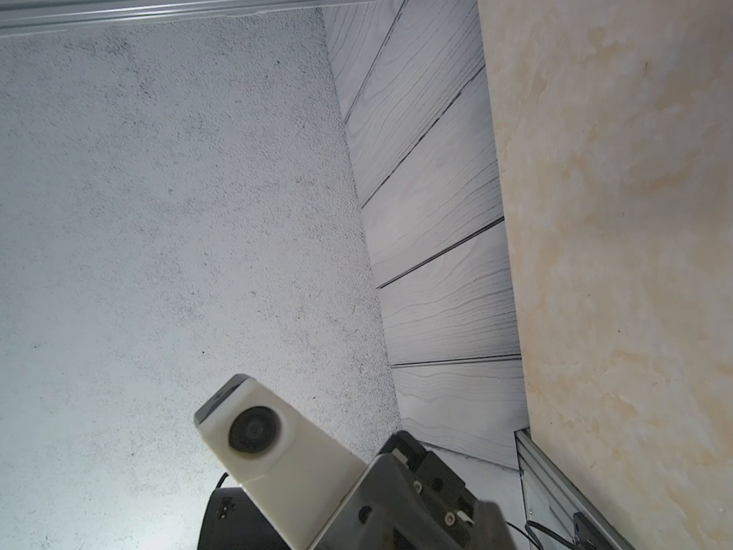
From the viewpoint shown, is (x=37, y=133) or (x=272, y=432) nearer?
(x=272, y=432)

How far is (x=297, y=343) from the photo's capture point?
2.084 feet

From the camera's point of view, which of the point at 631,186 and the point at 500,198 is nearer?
the point at 631,186

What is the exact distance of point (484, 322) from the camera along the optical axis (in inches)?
24.50

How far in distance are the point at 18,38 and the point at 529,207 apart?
697 millimetres

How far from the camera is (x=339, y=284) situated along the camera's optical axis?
0.63m

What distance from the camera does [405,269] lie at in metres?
0.63

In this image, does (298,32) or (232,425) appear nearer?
(232,425)

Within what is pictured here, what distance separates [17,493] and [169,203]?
0.45m

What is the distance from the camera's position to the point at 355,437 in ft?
2.14

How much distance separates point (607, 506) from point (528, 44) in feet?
1.61

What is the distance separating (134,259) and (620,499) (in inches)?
27.41

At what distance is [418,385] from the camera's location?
0.65m

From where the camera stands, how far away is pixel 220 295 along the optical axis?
62.2 centimetres

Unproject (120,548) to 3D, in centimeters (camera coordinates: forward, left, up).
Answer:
(63.0, 37.9, -40.1)

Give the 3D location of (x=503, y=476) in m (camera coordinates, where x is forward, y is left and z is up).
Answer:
(0.643, -0.254, -0.348)

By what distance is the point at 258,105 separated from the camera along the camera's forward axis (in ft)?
1.98

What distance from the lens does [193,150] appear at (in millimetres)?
607

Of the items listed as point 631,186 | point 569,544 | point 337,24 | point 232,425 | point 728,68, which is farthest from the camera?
point 337,24

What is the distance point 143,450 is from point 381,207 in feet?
1.67

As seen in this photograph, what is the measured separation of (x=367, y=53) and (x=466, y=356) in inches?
18.77

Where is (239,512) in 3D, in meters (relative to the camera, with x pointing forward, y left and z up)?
(0.219, 0.070, -0.126)

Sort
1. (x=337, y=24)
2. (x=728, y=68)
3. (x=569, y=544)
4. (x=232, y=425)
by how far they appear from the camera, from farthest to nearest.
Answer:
(x=337, y=24)
(x=569, y=544)
(x=728, y=68)
(x=232, y=425)
